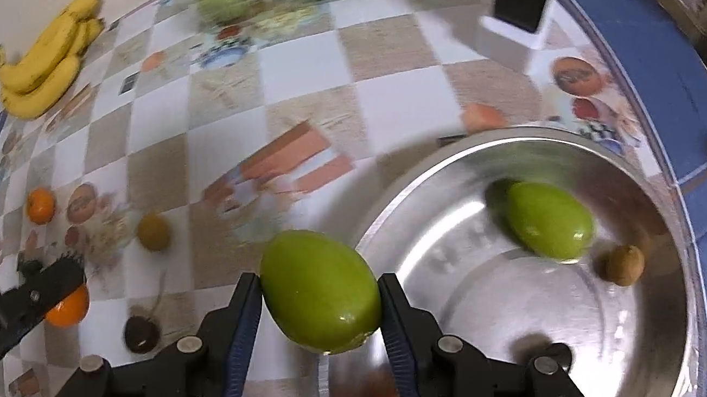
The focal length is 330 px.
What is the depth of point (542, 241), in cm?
14.2
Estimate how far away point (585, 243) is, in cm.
13.1
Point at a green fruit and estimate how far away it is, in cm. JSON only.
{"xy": [318, 285], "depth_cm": 10.4}
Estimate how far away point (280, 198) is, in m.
0.212
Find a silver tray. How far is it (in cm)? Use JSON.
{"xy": [432, 231], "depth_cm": 17.8}
